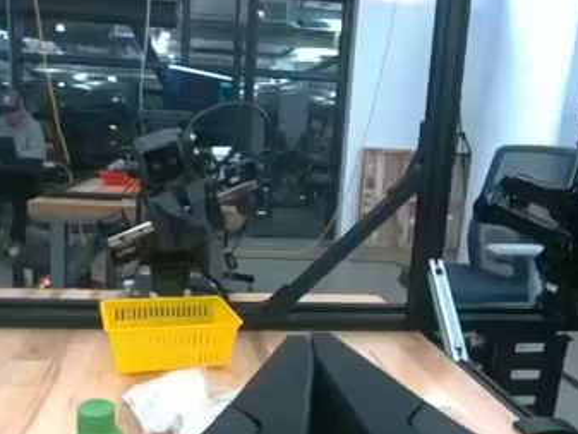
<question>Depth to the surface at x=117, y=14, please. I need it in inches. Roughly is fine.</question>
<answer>160 inches</answer>
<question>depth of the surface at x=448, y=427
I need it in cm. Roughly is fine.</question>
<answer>7 centimeters</answer>
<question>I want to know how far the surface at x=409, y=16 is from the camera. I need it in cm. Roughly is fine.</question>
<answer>459 centimeters</answer>
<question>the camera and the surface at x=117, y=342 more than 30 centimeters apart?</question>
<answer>yes</answer>
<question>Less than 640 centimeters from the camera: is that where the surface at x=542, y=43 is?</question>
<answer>yes</answer>
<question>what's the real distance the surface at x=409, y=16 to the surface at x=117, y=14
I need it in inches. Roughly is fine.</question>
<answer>89 inches</answer>
